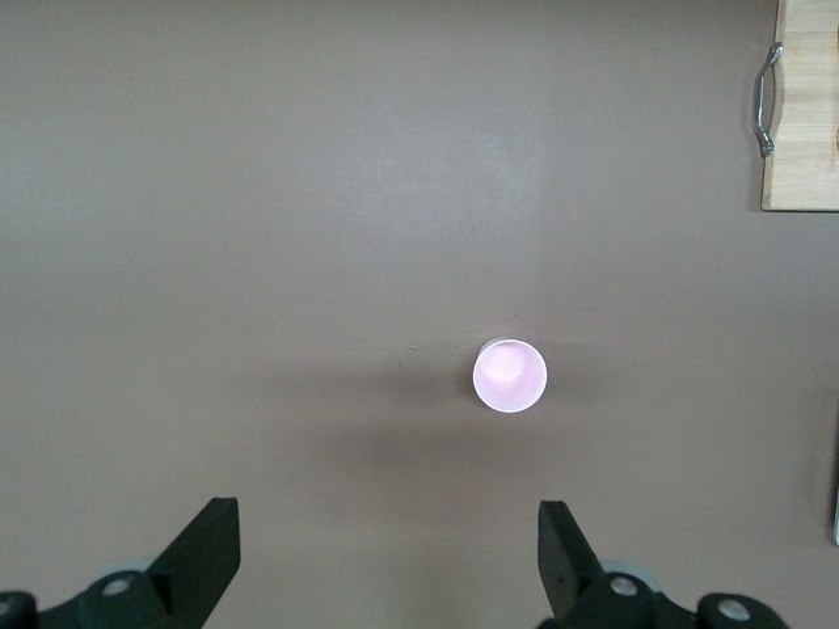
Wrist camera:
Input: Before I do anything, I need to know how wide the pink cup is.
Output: 8.1cm
